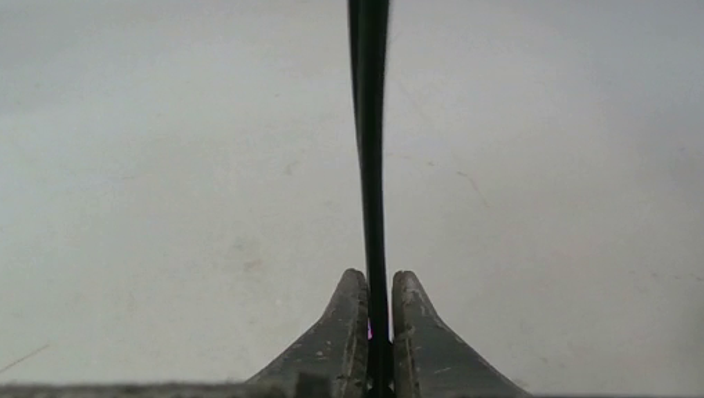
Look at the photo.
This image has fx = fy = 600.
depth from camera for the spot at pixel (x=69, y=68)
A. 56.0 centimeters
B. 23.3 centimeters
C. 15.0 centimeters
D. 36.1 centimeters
D
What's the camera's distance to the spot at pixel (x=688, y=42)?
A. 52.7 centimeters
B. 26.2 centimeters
A
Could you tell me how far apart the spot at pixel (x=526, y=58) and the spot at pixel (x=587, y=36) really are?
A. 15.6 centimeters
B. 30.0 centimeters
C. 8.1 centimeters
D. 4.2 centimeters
C
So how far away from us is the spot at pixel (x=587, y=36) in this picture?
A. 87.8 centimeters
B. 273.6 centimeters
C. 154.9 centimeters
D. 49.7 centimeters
D
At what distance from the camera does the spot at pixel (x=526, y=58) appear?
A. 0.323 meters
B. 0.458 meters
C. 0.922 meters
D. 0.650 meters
B
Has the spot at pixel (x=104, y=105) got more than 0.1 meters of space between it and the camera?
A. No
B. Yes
B
